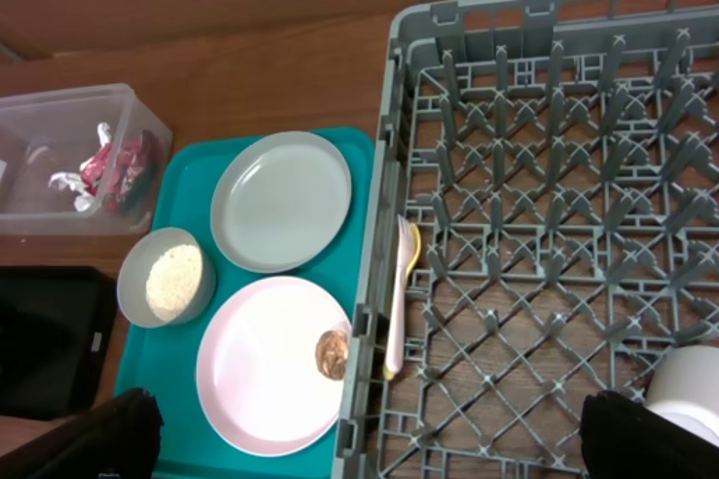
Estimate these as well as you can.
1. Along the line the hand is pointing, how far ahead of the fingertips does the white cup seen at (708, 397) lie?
15 centimeters
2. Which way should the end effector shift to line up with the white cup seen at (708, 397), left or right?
right
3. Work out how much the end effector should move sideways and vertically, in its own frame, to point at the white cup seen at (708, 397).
22 centimeters to the right; 14 centimeters down
